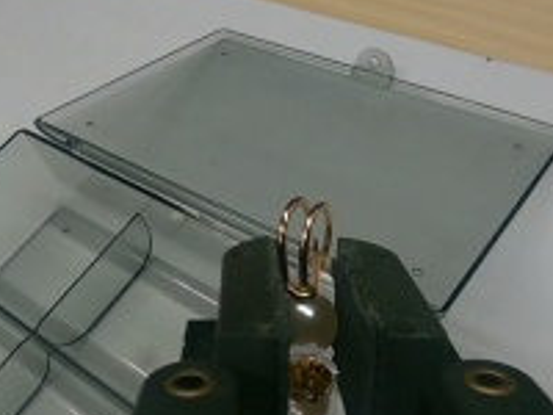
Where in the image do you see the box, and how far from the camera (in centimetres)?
(12, 325), 24 cm
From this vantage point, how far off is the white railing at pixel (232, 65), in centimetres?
This photo doesn't show any white railing.
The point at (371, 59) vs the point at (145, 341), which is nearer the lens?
Going with the point at (145, 341).
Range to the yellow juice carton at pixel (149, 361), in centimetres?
I can't spot any yellow juice carton.
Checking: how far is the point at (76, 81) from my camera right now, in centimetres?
About 33 cm.
